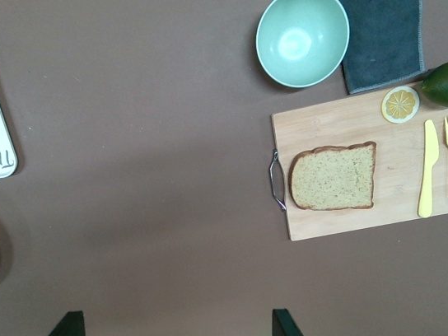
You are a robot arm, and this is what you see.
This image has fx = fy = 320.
Quick check: is the slice near (x=331, y=177) too wide for fingers that open to 8 inches? No.
Which side of the image should the slice near (x=331, y=177) move toward to become horizontally centred? Left.
